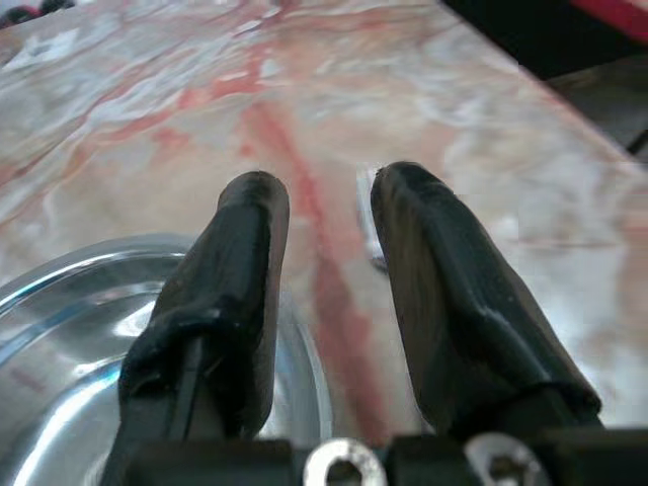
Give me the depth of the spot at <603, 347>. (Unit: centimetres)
13.7 centimetres
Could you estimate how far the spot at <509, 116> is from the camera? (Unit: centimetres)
24.4 centimetres
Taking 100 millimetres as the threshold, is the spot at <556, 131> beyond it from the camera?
yes
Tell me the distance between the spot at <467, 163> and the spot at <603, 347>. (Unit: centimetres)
11.6 centimetres
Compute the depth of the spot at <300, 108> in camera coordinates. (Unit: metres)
0.307 metres
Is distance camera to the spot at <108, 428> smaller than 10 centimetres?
no
